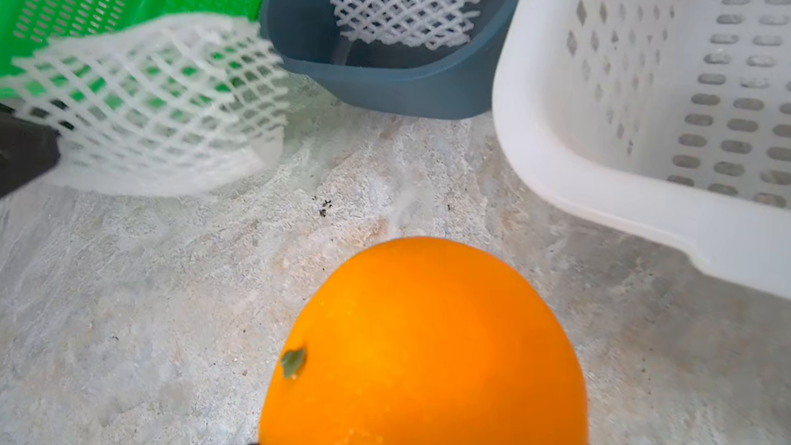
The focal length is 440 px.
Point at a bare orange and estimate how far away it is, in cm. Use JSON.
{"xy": [423, 380], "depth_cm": 7.4}
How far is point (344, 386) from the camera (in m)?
0.08
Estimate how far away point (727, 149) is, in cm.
19.0
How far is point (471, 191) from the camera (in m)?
0.25
